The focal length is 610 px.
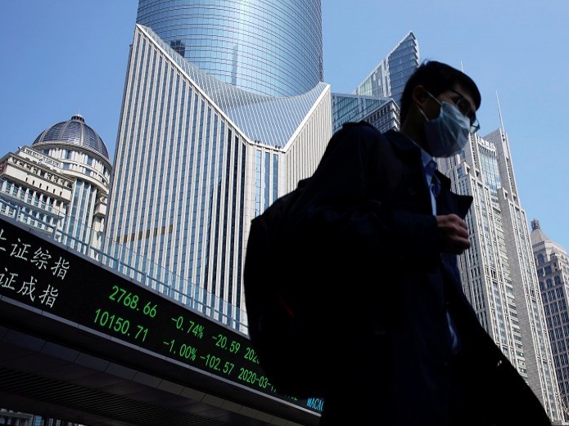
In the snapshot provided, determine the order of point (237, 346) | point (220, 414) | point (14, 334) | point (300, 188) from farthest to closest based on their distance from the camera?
1. point (220, 414)
2. point (237, 346)
3. point (14, 334)
4. point (300, 188)

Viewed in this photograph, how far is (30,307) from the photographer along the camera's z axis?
8141 millimetres

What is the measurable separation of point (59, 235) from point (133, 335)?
6.21ft

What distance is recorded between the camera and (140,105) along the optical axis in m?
79.5

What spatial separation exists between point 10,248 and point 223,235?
5883 cm

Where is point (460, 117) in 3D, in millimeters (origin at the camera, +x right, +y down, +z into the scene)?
(572, -312, 1946)

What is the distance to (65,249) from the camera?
27.4ft

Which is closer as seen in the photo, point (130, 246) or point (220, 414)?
point (220, 414)

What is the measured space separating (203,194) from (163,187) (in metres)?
5.65

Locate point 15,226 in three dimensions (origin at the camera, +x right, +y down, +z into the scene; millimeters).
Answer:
(-3353, 171, 7780)

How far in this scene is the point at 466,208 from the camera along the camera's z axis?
1.97 m

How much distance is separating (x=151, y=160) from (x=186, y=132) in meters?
5.52

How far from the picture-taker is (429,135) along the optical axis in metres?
1.94

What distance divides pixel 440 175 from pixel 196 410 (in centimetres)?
1203

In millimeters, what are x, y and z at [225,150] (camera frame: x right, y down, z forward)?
(-6870, -7384, 71373)

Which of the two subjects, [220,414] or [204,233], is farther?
[204,233]

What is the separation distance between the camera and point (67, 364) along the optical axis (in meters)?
10.0

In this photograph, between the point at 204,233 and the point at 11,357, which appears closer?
the point at 11,357

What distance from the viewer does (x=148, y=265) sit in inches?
432

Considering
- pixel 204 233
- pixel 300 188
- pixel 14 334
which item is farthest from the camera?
pixel 204 233

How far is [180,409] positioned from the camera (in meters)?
12.8

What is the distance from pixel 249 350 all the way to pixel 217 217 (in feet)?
185

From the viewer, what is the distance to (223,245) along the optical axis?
216 ft
